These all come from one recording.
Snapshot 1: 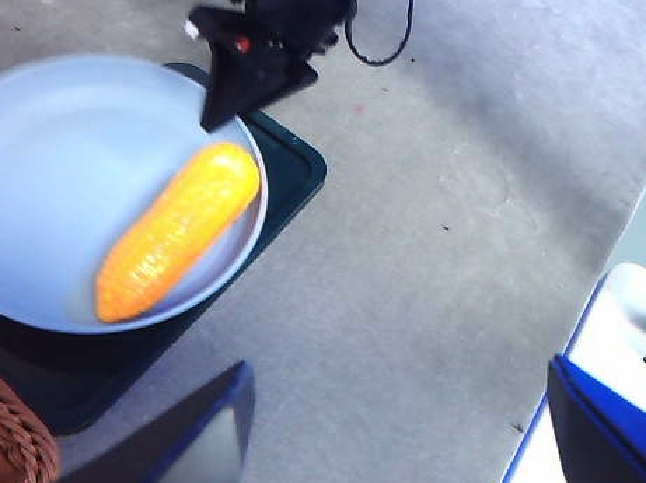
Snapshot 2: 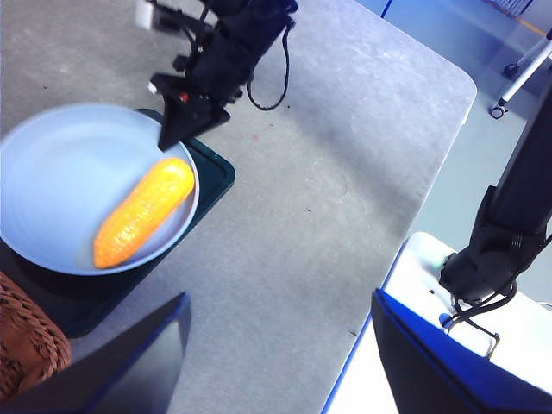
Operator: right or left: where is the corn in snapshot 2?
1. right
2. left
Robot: 2
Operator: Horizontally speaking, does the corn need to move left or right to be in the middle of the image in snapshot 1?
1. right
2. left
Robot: 1
